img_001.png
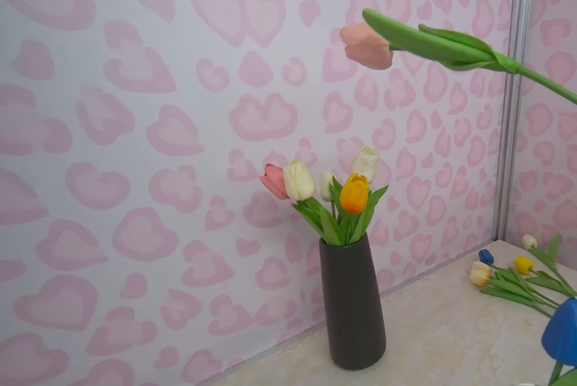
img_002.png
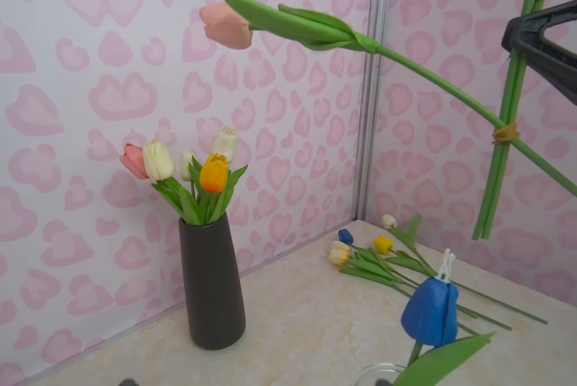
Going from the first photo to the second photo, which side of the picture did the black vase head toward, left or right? left
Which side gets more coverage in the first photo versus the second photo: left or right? left
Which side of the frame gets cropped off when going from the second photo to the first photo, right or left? right
